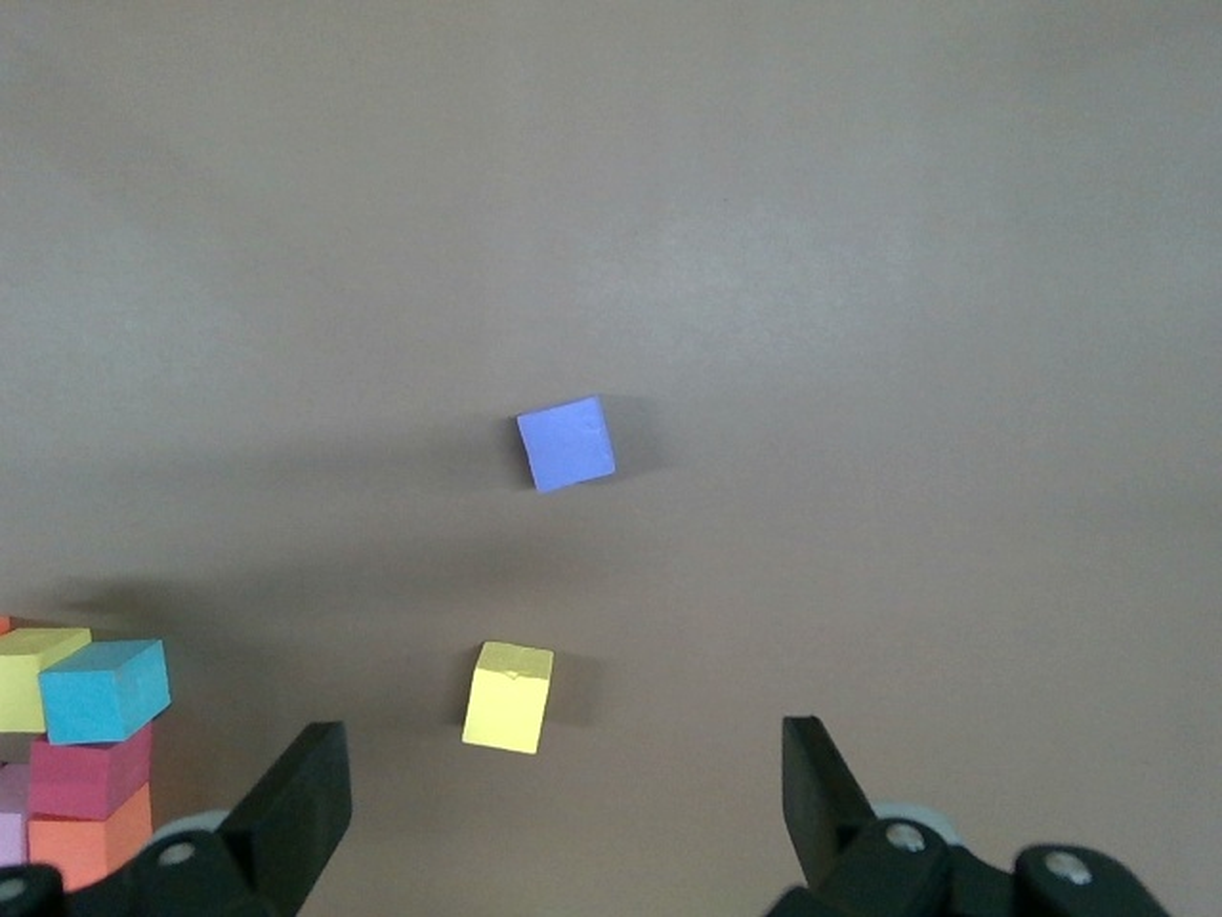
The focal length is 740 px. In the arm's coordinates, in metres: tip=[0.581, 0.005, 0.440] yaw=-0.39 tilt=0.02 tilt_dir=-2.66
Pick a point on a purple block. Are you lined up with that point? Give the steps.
Purple block: pixel (566, 438)
Where the gripper would land: (602, 474)
Offset right in the image ≈ -0.026 m
Offset up in the image ≈ 0.027 m
Image right, in the arm's axes = (cos(yaw), sin(yaw)) = (cos(-0.39), sin(-0.39)) = (0.925, -0.380)
Image up, in the arm's axes = (-sin(yaw), cos(yaw)) = (0.380, 0.925)
Move = offset right × image right + offset up × image up = -0.026 × (0.925, -0.380) + 0.027 × (0.380, 0.925) = (-0.014, 0.035) m
Goal = tip + move = (0.581, 0.005) + (-0.014, 0.035) = (0.567, 0.040) m
Length of the move = √((-0.014)² + 0.035²) = 0.038 m
Lined up (within 0.02 m)? 0.038 ≥ 0.02, so no
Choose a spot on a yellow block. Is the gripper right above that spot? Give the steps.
Yellow block: pixel (510, 682)
Where the gripper would land: (602, 474)
Offset right in the image ≈ -0.072 m
Offset up in the image ≈ -0.161 m
Image right, in the arm's axes = (cos(yaw), sin(yaw)) = (cos(-0.39), sin(-0.39)) = (0.925, -0.380)
Image up, in the arm's axes = (-sin(yaw), cos(yaw)) = (0.380, 0.925)
Move = offset right × image right + offset up × image up = -0.072 × (0.925, -0.380) + (-0.161) × (0.380, 0.925) = (-0.128, -0.122) m
Goal = tip + move = (0.581, 0.005) + (-0.128, -0.122) = (0.453, -0.117) m
Length of the move = √((-0.128)² + (-0.122)²) = 0.177 m
Lined up (within 0.02 m)? 0.177 ≥ 0.02, so no
